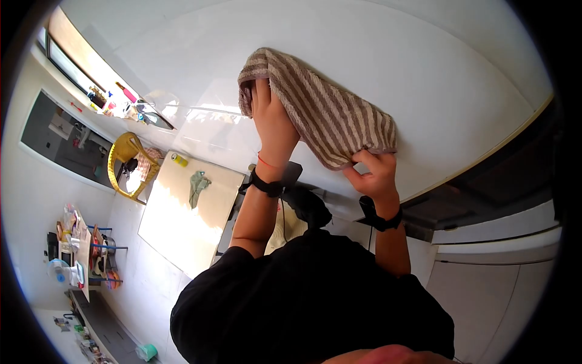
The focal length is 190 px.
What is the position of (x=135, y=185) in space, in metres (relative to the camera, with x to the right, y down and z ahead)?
(-1.542, 0.066, 1.480)

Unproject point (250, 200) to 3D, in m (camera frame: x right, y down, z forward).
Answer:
(-0.070, 0.043, 0.378)

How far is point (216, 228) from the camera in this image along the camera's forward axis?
1107 mm

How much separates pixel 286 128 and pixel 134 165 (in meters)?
2.156

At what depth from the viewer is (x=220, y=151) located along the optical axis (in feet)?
4.043

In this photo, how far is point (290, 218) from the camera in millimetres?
1091

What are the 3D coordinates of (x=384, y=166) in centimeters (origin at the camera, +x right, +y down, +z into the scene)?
(16.0, -2.1, 26.5)

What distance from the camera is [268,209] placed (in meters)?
0.382

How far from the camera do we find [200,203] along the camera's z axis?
3.769ft

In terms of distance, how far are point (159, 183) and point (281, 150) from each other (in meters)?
1.372

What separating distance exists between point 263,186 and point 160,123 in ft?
2.320

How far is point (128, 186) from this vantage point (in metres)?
1.475

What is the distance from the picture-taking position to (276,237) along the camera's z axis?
0.990 m

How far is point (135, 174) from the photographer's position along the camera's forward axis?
1.521 m

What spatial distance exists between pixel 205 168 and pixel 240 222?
3.147ft

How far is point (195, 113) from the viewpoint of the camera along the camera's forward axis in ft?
4.952

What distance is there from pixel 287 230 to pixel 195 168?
0.767m
